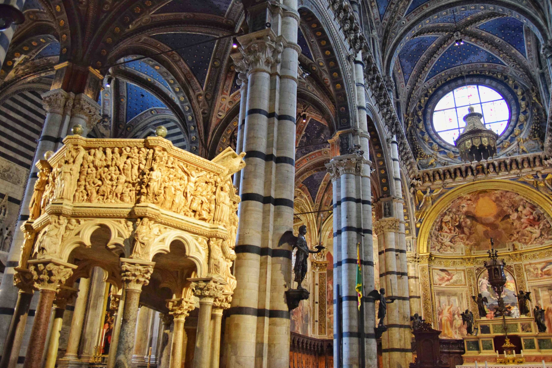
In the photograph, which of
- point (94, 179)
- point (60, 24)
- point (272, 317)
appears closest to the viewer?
point (94, 179)

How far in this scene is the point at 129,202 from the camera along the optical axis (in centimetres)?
529

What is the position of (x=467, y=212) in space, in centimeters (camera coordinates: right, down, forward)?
(946, 143, 2160)

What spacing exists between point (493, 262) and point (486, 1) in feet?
36.0

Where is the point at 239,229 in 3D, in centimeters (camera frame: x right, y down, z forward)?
(-59, 74, 722)

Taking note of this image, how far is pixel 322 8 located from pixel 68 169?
882 centimetres

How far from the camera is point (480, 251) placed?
69.6 feet

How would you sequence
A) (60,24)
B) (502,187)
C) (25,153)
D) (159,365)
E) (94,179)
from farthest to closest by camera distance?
(502,187) > (25,153) > (60,24) > (159,365) > (94,179)

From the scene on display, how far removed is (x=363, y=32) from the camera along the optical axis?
16.2 metres

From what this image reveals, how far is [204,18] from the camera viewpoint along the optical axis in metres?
13.0

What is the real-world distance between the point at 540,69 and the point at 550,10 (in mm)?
4731

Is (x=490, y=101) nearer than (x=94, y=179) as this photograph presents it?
No

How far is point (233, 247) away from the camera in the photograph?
20.6 feet

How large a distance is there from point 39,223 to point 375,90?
13.0m

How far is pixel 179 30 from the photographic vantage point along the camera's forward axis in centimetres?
1290

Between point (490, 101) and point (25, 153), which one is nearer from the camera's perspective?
point (25, 153)

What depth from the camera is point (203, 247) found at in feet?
18.4

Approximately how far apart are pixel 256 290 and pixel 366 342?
17.4ft

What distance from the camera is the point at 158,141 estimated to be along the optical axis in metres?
5.49

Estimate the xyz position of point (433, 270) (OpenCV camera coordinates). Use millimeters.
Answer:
(7597, 4168, 21076)

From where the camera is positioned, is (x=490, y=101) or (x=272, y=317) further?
(x=490, y=101)

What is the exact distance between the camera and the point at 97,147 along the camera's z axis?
562 cm

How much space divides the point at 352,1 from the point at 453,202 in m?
11.4
